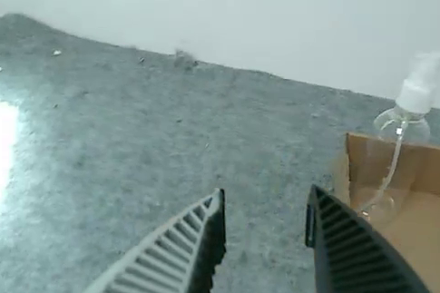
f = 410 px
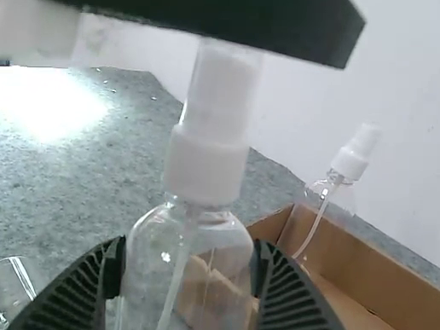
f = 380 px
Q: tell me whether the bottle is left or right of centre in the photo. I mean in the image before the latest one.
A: right
